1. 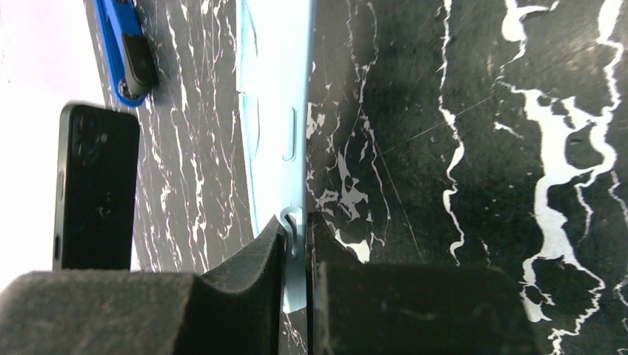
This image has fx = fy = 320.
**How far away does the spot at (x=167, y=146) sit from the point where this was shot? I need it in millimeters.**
393 millimeters

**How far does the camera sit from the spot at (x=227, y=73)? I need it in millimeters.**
256 millimeters

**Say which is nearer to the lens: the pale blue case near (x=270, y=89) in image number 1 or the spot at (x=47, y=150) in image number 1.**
the pale blue case near (x=270, y=89) in image number 1

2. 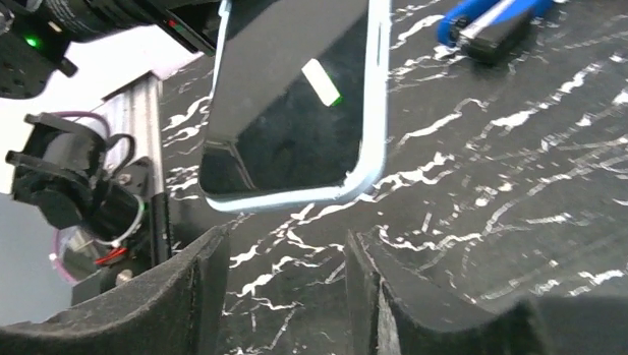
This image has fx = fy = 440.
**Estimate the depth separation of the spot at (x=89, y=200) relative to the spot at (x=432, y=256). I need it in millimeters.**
80 millimeters

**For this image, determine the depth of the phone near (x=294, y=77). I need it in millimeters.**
159 millimeters

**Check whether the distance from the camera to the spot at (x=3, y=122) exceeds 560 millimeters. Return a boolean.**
false

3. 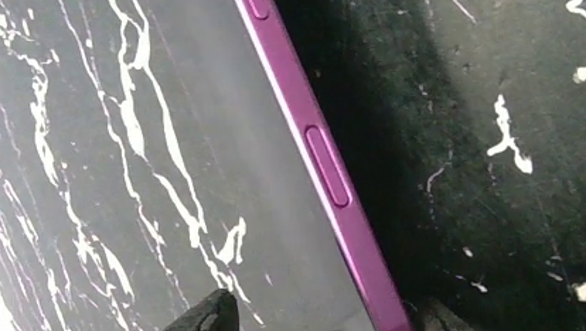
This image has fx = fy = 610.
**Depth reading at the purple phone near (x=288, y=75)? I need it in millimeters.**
137 millimeters

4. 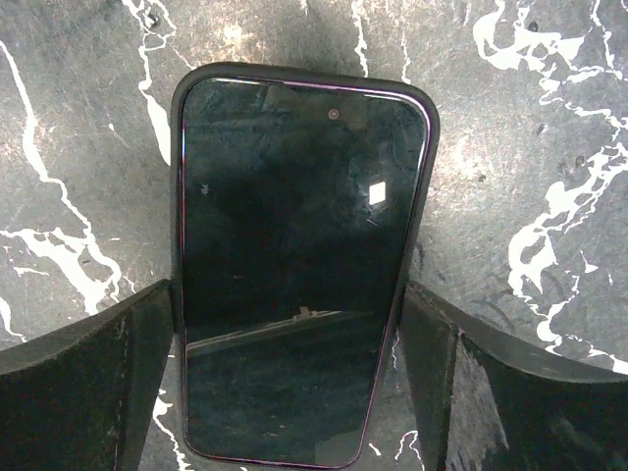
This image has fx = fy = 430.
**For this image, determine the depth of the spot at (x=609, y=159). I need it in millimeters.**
135 millimeters

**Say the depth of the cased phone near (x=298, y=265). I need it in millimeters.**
128 millimeters

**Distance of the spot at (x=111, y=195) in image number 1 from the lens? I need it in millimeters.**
222 millimeters

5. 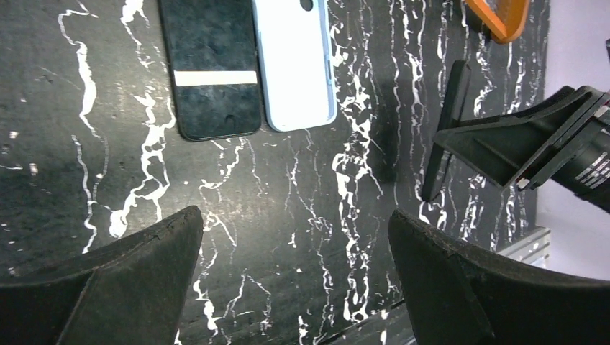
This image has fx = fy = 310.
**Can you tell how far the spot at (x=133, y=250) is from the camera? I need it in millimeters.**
89 millimeters

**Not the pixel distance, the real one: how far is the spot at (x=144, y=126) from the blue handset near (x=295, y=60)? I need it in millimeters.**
147 millimeters

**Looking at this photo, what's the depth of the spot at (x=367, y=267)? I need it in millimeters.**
385 millimeters

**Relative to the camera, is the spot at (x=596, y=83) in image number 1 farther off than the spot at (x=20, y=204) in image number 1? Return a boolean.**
false

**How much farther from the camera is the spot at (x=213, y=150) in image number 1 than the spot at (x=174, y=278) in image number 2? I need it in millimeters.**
209 millimeters

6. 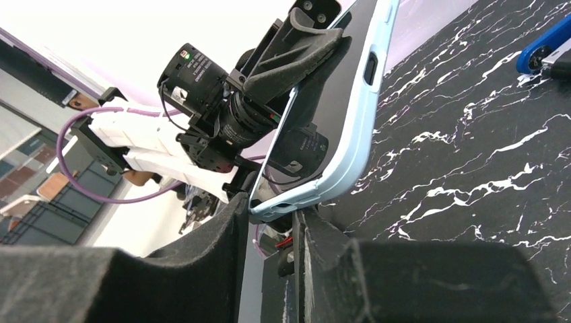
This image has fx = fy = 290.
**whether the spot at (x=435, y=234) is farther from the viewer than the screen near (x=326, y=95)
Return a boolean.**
true

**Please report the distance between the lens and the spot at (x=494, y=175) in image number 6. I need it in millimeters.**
317 millimeters

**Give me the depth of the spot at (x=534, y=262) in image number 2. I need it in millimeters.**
303 millimeters

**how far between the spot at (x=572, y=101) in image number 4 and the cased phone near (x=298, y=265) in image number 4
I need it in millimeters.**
96 millimeters

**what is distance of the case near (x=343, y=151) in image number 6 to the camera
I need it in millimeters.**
91 millimeters

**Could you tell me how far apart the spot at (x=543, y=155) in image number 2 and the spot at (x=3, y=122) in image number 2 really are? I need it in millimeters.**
459 millimeters

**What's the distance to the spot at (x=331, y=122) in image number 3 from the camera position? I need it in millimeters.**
157 millimeters

